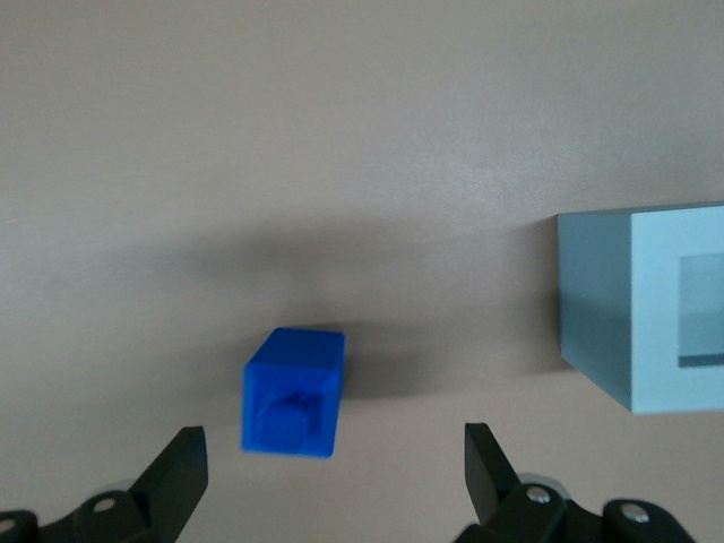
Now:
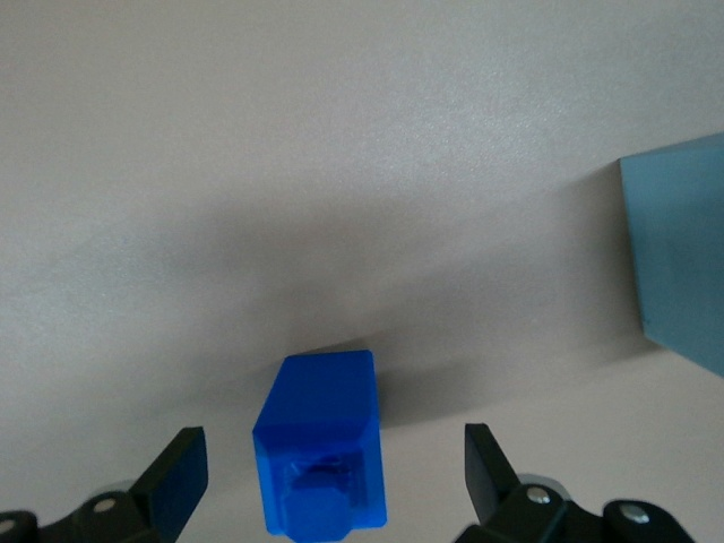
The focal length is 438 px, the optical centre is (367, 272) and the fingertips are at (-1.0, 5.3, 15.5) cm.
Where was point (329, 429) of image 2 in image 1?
[301, 374]
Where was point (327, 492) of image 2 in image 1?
[293, 412]
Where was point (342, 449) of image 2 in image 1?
[308, 389]
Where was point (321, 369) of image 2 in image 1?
[302, 339]
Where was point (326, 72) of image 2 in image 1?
[343, 113]
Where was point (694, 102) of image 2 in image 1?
[618, 181]
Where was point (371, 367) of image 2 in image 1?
[342, 342]
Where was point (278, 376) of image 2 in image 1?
[268, 338]
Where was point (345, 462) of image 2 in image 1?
[309, 399]
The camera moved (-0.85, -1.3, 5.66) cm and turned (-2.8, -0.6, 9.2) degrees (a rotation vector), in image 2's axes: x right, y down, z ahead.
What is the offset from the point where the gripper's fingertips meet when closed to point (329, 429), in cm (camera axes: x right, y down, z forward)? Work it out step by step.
In image 1: (301, 374)
Lens distortion: small
Corrected for the turn = (301, 374) rotated by (2.8, 0.6, -9.2) degrees = (322, 360)
Disparity in y = 360 - 429 = -69 px
Pixels from centre = 360 - 272 = 88 px
Depth = (focal length * move down - pixels from centre * move ahead) / disparity = (438 * (-1.3) - 88 * 5.66) / (-69) = (-569.4 - 498.08) / (-69) = -1067.48 / (-69) = 15.5 cm
Right of the camera = (x - centre x) * depth / focal length = (329 - 367) * 15.5 / 438 = -1.3 cm
Down from the camera = (y - centre y) * depth / focal length = (429 - 272) * 15.5 / 438 = 5.6 cm
Offset = (right, down, depth) - fingertips = (-1.3, 5.6, 15.5) - (-1.0, 5.3, 15.5) = (-0.3, 0.3, 0.0) cm
Would the fingertips close on that exact spot? yes
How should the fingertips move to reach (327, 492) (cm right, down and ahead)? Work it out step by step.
In image 1: (293, 412)
Lens distortion: small
Corrected for the turn = (293, 412) rotated by (2.8, 0.6, -9.2) degrees = (320, 398)
Disparity in y = 398 - 492 = -94 px
Pixels from centre = 398 - 272 = 126 px
Depth = (focal length * move down - pixels from centre * move ahead) / disparity = (438 * (-1.3) - 126 * 5.66) / (-94) = (-569.4 - 713.16) / (-94) = -1282.56 / (-94) = 13.6 cm
Right of the camera = (x - centre x) * depth / focal length = (327 - 367) * 13.6 / 438 = -1.2 cm
Down from the camera = (y - centre y) * depth / focal length = (492 - 272) * 13.6 / 438 = 6.8 cm
Offset = (right, down, depth) - fingertips = (-1.2, 6.8, 13.6) - (-1.0, 5.3, 15.5) = (-0.2, 1.5, -1.9) cm
Would the fingertips close on that exact spot? maybe
